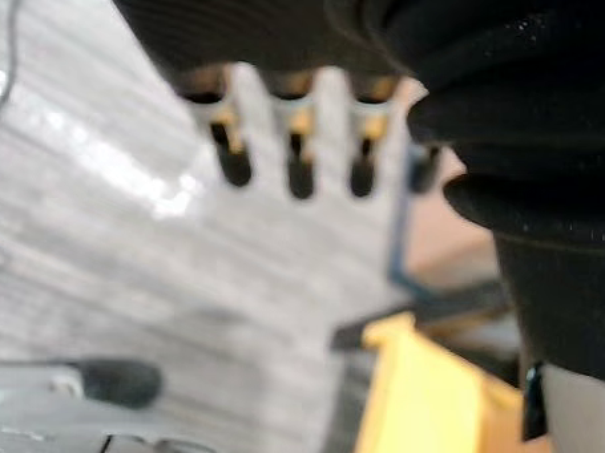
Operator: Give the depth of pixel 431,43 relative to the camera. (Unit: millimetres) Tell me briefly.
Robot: Measured from the camera, pixel 431,43 is 66 mm away.
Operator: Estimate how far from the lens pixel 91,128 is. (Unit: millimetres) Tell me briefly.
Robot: In camera coordinates, pixel 91,128 has a depth of 629 mm.
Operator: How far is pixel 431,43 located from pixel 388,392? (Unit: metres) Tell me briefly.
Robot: The real-world distance between pixel 431,43 and pixel 388,392 is approximately 0.464 m.
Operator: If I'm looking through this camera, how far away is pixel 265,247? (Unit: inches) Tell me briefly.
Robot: The camera sees pixel 265,247 at a depth of 27.7 in.
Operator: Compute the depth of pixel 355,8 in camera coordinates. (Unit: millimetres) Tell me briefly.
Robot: The camera is separated from pixel 355,8 by 70 mm.
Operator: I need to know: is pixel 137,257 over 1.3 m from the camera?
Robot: Nope
